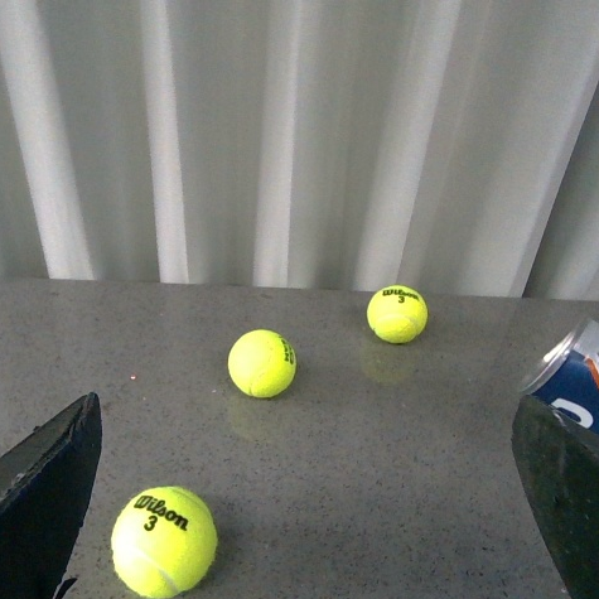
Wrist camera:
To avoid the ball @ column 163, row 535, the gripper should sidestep right.
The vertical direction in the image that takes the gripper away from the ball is up.
